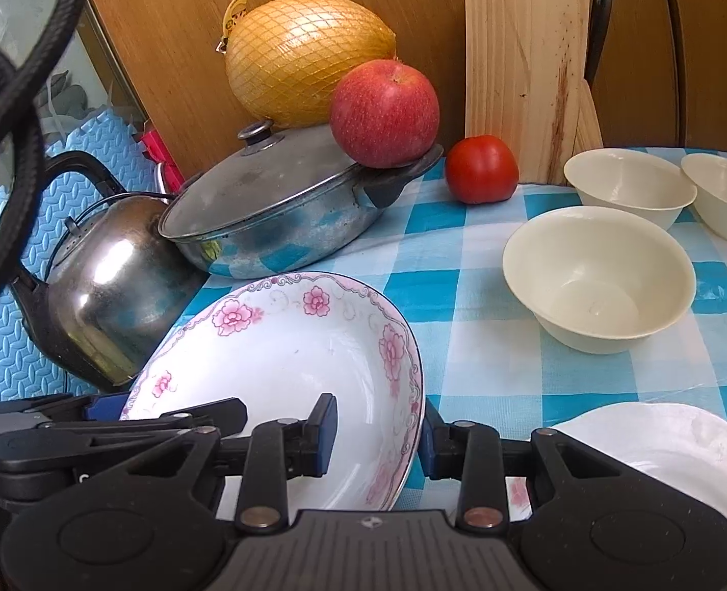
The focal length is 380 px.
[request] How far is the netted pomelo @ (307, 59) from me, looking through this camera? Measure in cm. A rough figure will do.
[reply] Roughly 29 centimeters from the viewpoint.
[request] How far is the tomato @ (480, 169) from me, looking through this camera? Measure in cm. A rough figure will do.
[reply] Roughly 32 centimeters from the viewpoint.
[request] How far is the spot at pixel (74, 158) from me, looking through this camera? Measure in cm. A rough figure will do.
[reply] Roughly 36 centimeters from the viewpoint.
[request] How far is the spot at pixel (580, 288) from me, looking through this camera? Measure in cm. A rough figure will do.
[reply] Roughly 22 centimeters from the viewpoint.
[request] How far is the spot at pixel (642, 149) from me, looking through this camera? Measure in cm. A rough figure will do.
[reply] Roughly 34 centimeters from the viewpoint.
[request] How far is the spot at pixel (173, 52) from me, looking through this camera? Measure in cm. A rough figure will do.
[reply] Roughly 44 centimeters from the viewpoint.
